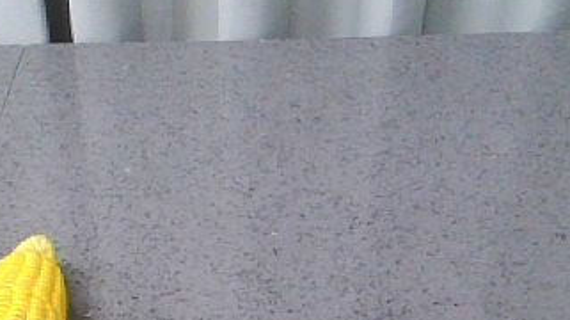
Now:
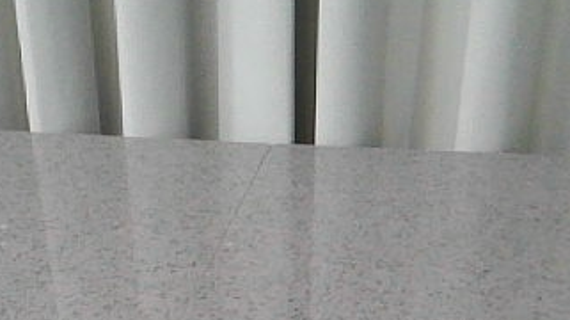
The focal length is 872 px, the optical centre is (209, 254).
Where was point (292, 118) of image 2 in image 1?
[43, 13]
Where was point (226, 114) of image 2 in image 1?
out of view
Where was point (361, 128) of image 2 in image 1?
[120, 21]
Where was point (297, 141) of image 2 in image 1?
[53, 40]
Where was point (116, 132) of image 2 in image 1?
out of view
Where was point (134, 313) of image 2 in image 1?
out of view
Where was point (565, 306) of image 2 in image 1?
[326, 221]
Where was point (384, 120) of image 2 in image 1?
[142, 8]
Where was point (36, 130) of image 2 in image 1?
out of view
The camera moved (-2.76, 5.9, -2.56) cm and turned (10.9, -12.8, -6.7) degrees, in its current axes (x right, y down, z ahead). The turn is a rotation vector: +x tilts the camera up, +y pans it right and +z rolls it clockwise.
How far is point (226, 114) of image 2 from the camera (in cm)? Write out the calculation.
Same point in image 1: out of view, so can't triangulate
Estimated depth ≈ 77.0 cm
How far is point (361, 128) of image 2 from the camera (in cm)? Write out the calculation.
Same point in image 1: (120, 21)
Lens distortion: small
Without the rotation = (120, 21) rotated by (-10.9, 12.8, 6.7) degrees = (333, 194)
Disparity in y = 194 − 128 = 66 px
Pixels from centre = 194 − 254 = -60 px
Depth = (focal length × move down − pixels from centre × move ahead) ÷ disparity = (872 × 5.9 − (-60) × (-2.56)) ÷ 66 = (5144.8 − 153.6) ÷ 66 = 4991.2 ÷ 66 = 75.6 cm
